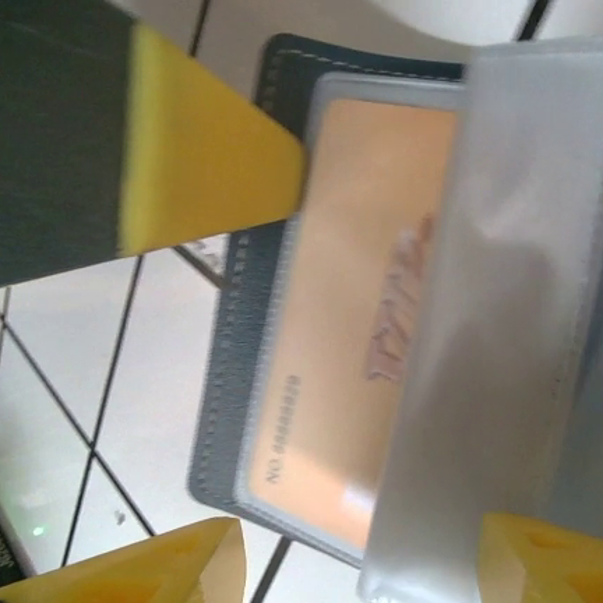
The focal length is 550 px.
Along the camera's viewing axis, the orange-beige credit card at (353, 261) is 0.112 m out.
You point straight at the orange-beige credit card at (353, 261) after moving 0.001 m left and 0.037 m up.
